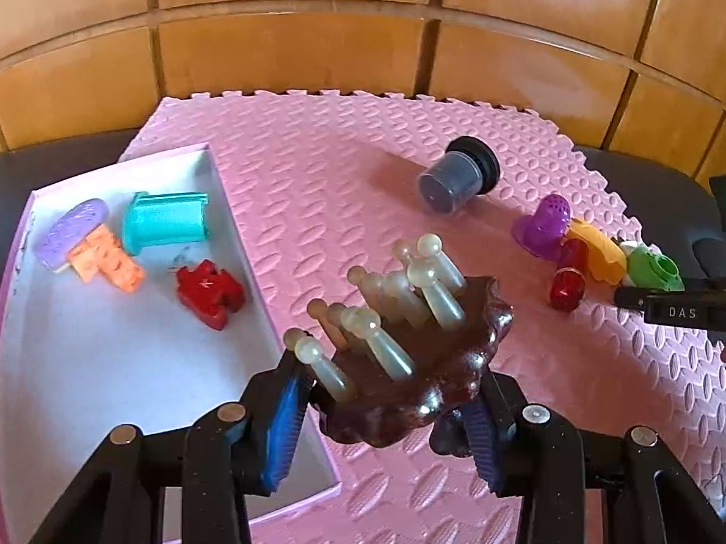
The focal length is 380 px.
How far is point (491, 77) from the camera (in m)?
0.505
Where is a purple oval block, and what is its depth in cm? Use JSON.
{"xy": [67, 232], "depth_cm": 20.5}
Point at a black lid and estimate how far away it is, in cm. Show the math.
Pixel: (484, 158)
Endpoints: (458, 136), (495, 185)
Size in pixels = √((495 − 458)² + (185 − 136)²) = 61 px
Physical size ≈ 5.4 cm
Distance from the camera = focal length × physical size ÷ size in pixels = 380 × 5.4 ÷ 61 = 33.6 cm
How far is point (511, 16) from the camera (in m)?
0.438
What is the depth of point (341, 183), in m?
0.335
